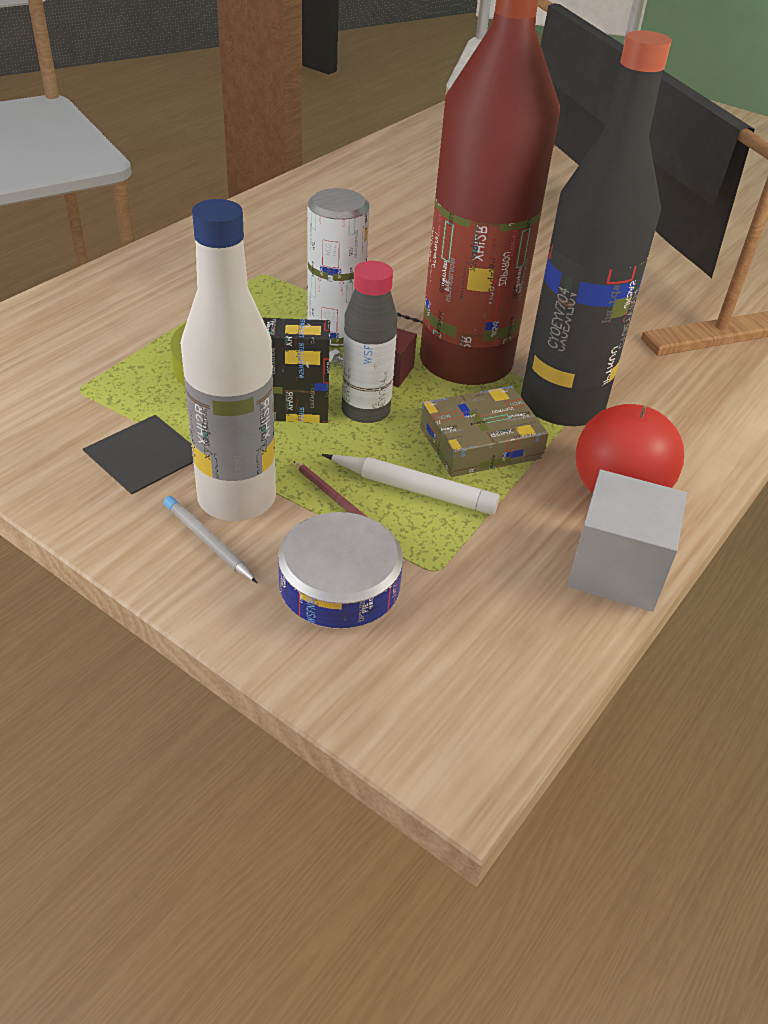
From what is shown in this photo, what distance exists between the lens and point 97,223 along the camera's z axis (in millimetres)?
2559

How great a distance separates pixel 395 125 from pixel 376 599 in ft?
2.873

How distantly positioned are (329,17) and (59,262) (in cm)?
162.0

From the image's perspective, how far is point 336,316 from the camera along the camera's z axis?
0.844 meters

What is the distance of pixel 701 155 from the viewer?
0.882 meters

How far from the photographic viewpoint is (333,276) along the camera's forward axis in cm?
81.7

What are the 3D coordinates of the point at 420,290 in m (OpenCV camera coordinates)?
(0.037, -0.227, 0.958)

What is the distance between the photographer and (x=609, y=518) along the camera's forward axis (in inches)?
24.93

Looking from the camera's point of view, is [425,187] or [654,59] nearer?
[654,59]

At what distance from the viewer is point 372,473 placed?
0.729m

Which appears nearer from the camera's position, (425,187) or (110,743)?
(425,187)

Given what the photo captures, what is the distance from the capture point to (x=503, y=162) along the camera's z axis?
27.58 inches

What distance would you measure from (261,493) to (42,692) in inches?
36.57

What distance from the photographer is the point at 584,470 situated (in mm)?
711

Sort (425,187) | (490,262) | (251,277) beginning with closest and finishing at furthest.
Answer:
(490,262) < (251,277) < (425,187)

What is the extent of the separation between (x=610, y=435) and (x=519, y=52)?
28.2 centimetres

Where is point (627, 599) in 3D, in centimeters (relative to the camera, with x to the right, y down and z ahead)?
(17.1, 6.2, 65.8)

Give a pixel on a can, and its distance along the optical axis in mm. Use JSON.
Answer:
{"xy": [334, 254], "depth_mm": 802}
